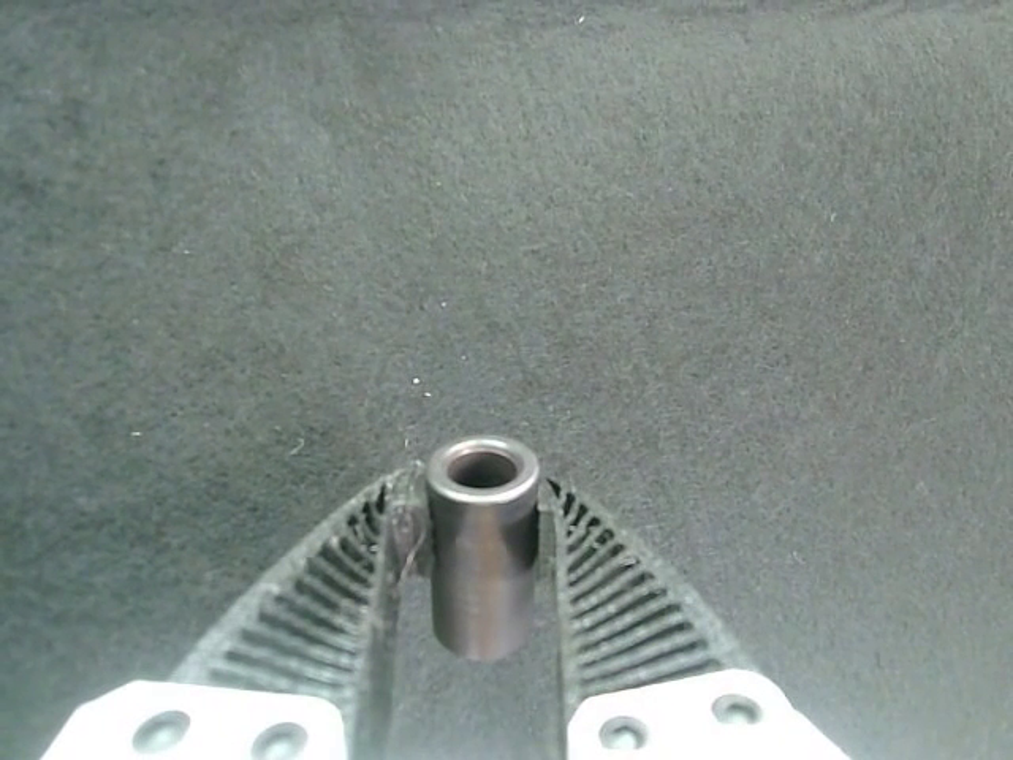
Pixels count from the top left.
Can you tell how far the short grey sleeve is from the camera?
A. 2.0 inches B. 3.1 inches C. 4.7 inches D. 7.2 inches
C. 4.7 inches
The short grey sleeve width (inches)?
0.7 inches
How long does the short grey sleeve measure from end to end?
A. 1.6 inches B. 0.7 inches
A. 1.6 inches
